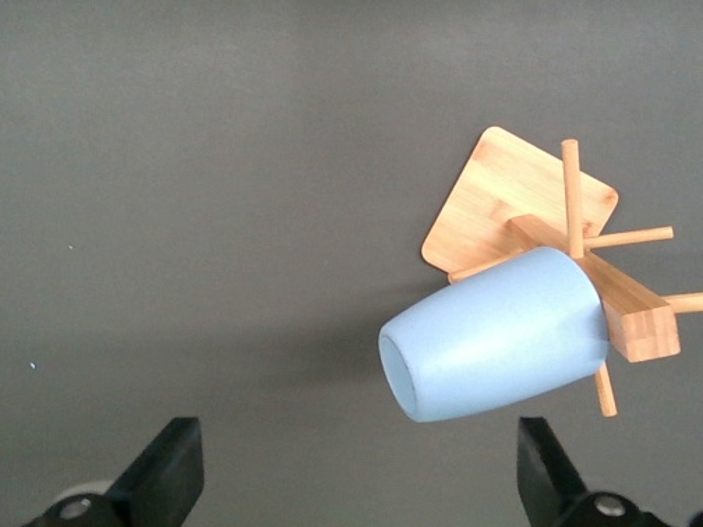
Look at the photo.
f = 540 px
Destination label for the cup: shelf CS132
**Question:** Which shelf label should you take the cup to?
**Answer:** CS132

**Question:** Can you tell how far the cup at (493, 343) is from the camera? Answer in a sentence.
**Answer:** The depth is 265 mm.

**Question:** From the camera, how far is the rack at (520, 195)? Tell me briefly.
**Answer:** 558 mm from the camera.

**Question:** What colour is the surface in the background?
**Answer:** Dark grey

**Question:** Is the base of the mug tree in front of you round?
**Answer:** No, its base is square with rounded corners.

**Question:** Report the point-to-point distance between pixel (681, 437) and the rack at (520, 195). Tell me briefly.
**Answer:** ~340 mm

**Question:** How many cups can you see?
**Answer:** There is one cup.

